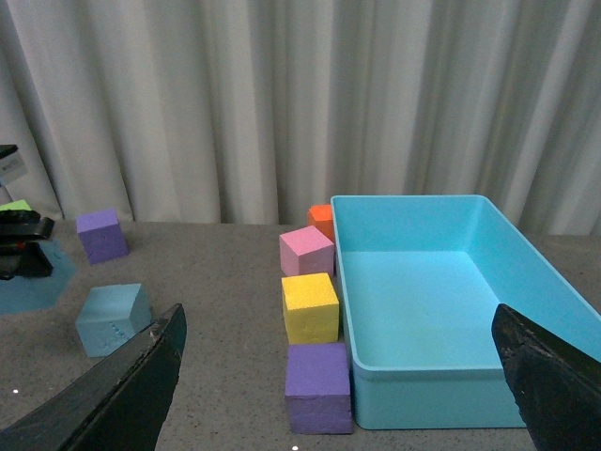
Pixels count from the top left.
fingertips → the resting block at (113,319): 383 millimetres.
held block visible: Yes.
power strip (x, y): Not in view.
